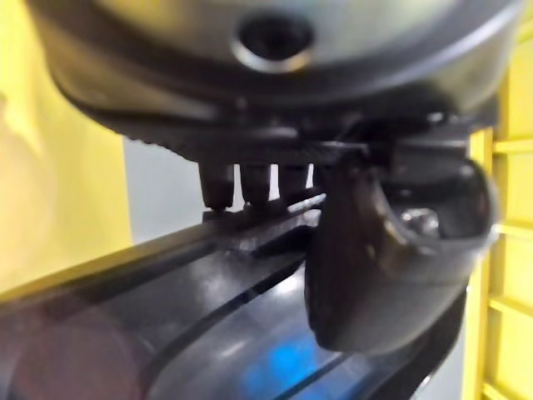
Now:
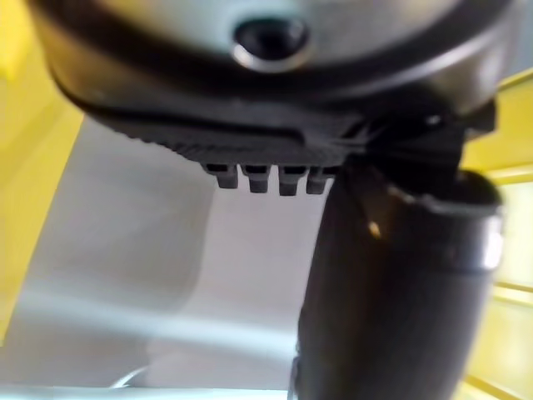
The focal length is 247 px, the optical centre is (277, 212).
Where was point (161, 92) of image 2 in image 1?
on the gripper
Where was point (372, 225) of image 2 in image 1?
moved
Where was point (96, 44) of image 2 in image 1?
on the gripper
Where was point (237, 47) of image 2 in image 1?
moved
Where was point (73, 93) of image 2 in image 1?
on the gripper
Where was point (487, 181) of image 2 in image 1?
on the gripper
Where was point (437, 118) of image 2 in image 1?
on the gripper
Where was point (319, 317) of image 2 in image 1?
on the gripper
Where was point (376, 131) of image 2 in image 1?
on the gripper
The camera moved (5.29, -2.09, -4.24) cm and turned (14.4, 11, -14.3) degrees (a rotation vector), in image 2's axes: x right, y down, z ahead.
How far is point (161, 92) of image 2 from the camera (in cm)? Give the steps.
Same point in image 1: it moves with the camera, so can't triangulate
Depth ≈ 4.5 cm
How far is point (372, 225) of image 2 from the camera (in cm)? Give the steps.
Same point in image 1: it moved, so can't triangulate
Depth ≈ 4.8 cm
